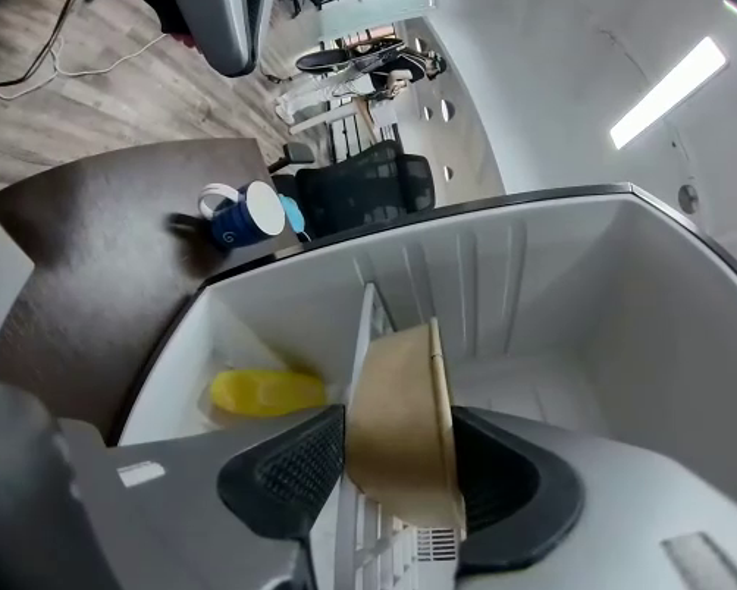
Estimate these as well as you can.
(1) Is it the case that the spot at pixel (408, 413) is closer to the camera than the spot at pixel (405, 116)? (yes/no)
Solution: yes
(2) Estimate depth: the spot at pixel (438, 141). Tell me briefly.
Solution: About 131.9 inches.
(3) Looking at this photo, is the spot at pixel (273, 200) or the spot at pixel (444, 395) farther from where the picture was taken? Tell me briefly.
Solution: That would be the spot at pixel (273, 200).
(4) For the spot at pixel (423, 430) and the spot at pixel (411, 112), whose distance to the camera is larger? Tell me briefly.
Solution: The spot at pixel (411, 112) lies farther out.
(5) What is the distance between the spot at pixel (438, 141) and the spot at pixel (411, 112), measured point to point? Tell me briefly.
Solution: Straight line: 29.9 inches.
